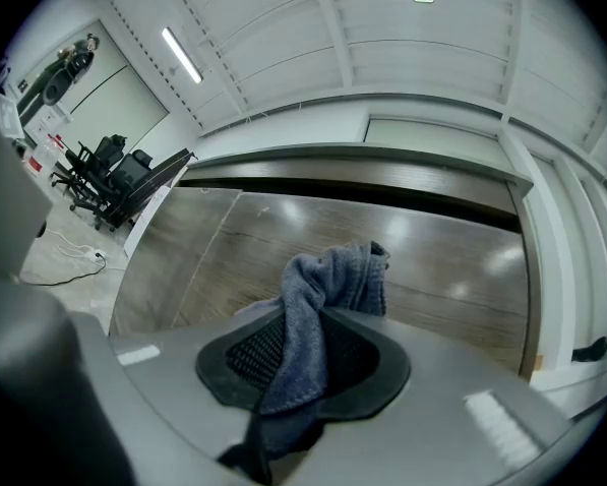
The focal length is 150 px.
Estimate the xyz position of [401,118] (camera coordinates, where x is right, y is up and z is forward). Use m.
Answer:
(1.038, 1.317, 1.159)

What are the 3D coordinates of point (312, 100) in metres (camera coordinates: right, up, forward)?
(0.106, 1.823, 1.500)

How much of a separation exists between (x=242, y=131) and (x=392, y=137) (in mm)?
2075

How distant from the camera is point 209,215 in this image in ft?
0.771

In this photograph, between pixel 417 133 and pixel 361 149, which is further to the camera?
pixel 417 133

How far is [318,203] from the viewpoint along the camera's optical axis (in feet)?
0.538

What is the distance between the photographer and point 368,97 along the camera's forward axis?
125.0 centimetres

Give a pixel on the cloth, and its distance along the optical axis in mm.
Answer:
[322, 301], 99 mm

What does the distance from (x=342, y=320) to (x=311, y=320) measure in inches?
0.92

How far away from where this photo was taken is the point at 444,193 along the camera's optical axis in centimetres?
11.5

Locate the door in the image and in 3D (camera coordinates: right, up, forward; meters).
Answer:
(444, 260), at (0.114, -0.016, 0.097)

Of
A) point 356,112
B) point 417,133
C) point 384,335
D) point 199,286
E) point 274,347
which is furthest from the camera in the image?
point 356,112

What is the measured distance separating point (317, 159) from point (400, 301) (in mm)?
196

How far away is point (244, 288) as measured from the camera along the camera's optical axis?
5.92 inches

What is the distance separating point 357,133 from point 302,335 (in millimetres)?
1407

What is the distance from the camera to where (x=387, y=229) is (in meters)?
0.126

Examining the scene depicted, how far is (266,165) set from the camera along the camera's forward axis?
0.768ft

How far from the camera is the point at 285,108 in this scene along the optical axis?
1745 mm

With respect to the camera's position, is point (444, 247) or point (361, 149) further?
point (361, 149)
